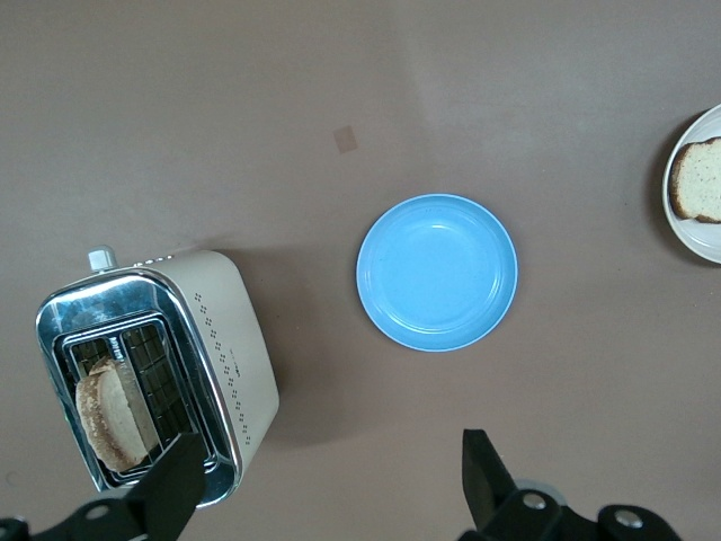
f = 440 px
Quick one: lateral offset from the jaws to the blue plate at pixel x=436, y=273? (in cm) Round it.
To be in line with the blue plate at pixel x=436, y=273, the fingertips should slide 10 cm right.
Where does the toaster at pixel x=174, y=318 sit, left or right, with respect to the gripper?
In the photo, the toaster at pixel x=174, y=318 is found to the left of the gripper.
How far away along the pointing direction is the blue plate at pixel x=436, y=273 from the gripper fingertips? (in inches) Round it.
The approach-axis offset between the TCP and the blue plate at pixel x=436, y=273 is 16 in.
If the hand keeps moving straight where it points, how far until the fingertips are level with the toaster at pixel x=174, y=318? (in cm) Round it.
Depth-wise, along the approach, the toaster at pixel x=174, y=318 lies in front of the fingers by 24 cm.
